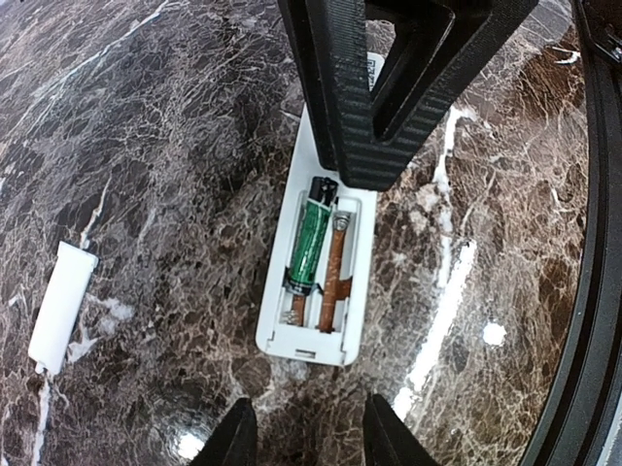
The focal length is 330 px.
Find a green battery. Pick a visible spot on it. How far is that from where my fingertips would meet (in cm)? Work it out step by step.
Where the fingertips would meet: at (310, 410), depth ≈ 9.2 cm
Green battery: at (318, 206), depth ≈ 11.7 cm
Ahead = object depth - fingertip depth = 11.7 - 9.2 = 2.5 cm
Right of the fingertips ≈ 0.3 cm
Down from the fingertips ≈ -6.4 cm
Straight-line distance = sqrt(ahead^2 + right^2 + down^2) = sqrt(2.5^2 + 0.3^2 + (-6.4)^2) = 6.9 cm
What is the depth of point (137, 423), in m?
0.114
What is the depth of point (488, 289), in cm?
13.3
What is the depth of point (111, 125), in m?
0.165
